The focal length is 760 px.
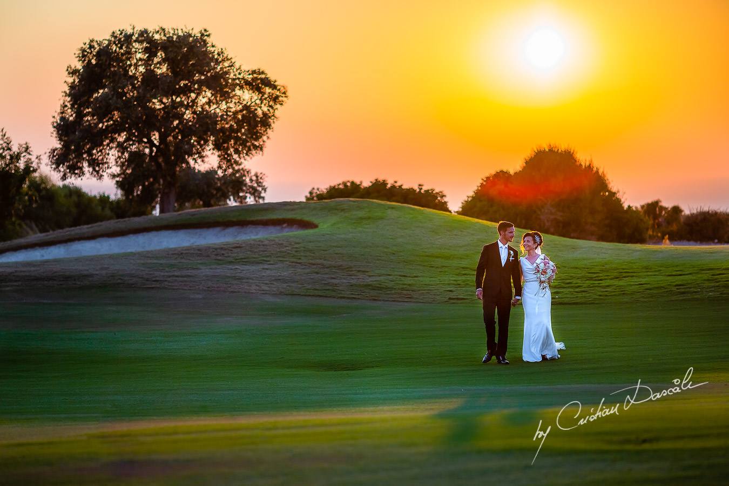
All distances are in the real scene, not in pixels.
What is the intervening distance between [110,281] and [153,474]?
80.8 feet

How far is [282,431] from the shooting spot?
5.20 metres

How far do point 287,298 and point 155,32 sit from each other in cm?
3772

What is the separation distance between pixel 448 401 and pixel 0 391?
5900 millimetres

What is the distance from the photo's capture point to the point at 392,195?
257 ft

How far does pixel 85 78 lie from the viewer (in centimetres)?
5622

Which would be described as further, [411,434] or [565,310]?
[565,310]

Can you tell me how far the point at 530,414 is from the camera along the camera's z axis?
221 inches

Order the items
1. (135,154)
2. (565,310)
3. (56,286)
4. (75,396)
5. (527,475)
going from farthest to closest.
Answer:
(135,154) > (56,286) > (565,310) > (75,396) > (527,475)

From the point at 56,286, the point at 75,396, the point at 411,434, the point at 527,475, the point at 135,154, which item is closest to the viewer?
the point at 527,475

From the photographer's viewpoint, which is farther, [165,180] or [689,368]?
[165,180]

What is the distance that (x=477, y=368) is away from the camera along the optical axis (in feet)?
39.2

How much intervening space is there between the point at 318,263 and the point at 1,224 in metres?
39.9

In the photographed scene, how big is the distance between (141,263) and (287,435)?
26322 mm

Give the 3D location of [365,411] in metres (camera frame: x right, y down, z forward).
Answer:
(0.01, 1.47, 6.59)

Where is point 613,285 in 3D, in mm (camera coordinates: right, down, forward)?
(8977, 1527, 27297)

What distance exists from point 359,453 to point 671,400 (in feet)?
10.8

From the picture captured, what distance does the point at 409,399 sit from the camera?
781cm

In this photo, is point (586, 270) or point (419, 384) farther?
point (586, 270)

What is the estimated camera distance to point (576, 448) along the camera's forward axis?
4.48 meters

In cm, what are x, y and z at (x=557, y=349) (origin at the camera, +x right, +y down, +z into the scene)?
(330, 183, 1300)

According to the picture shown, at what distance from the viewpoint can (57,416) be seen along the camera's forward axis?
7070 mm

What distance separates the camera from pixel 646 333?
1558 cm
